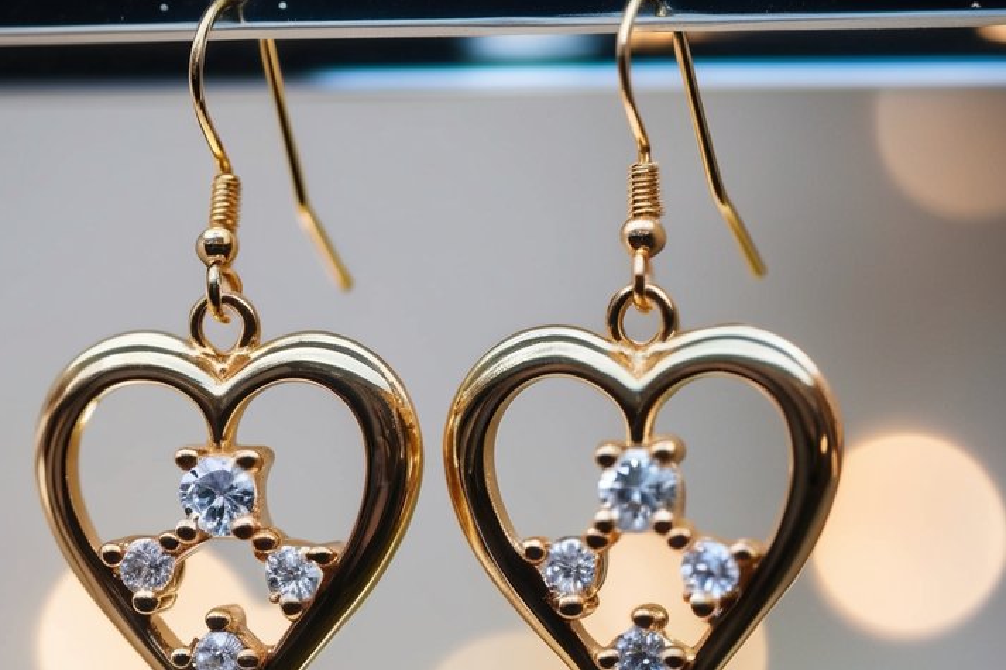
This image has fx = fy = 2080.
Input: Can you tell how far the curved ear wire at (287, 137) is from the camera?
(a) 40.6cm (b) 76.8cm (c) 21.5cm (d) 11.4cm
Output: d
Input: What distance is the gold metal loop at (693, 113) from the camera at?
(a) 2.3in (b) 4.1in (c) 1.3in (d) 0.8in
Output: b
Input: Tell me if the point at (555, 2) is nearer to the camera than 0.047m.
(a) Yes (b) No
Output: b
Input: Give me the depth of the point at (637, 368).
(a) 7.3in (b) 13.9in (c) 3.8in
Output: c
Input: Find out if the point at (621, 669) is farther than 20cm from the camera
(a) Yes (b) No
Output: b
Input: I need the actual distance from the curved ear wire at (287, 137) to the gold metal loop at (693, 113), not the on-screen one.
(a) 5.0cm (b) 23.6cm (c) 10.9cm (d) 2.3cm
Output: d
